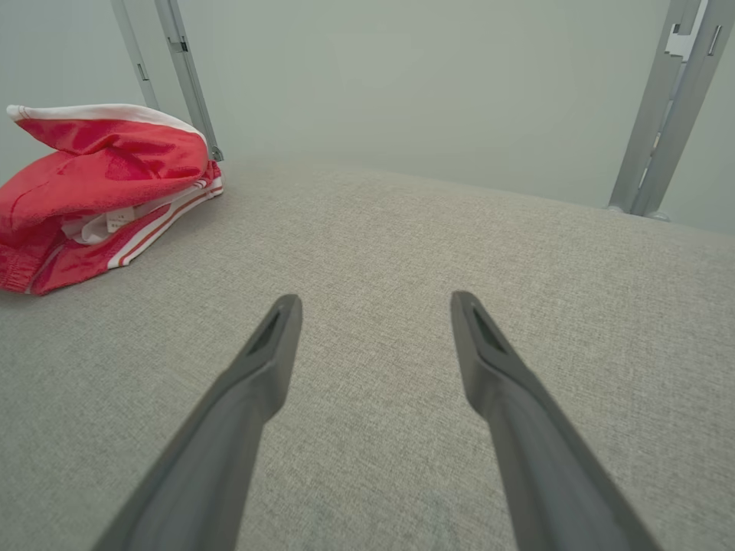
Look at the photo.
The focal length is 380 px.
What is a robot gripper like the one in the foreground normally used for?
It is used for grasping, holding and moving objects.
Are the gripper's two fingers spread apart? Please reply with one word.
Yes
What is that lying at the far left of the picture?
It is a crumpled red and white piece of clothing.
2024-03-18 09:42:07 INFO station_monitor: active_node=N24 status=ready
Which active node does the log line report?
The log line reports the active node as N24.
What's the as-the-crow-flies distance from the grey post at [668, 114] to the spot at pixel [106, 292] (centimeters)? A rough figure will do. Spell it out.
seventy-two centimetres
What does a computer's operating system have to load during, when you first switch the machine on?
The boot process
At what distance from the camera does the grey post at [668, 114] appear (centimeters)? A rough figure will do. Spell it out.
fifty-three centimetres
